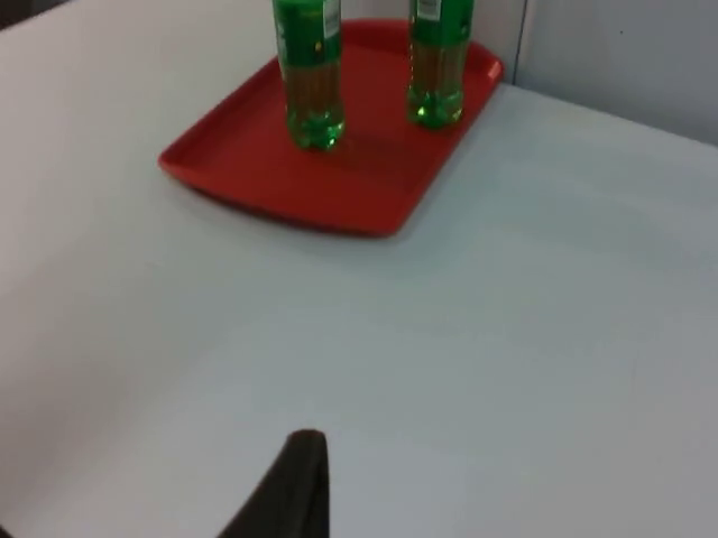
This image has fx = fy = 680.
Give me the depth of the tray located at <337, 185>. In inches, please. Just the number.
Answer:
25.8
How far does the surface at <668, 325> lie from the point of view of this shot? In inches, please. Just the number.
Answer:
20.8
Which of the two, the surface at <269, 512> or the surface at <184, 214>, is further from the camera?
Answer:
surface at <184, 214>
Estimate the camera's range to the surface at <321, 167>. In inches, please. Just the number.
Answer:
26.6
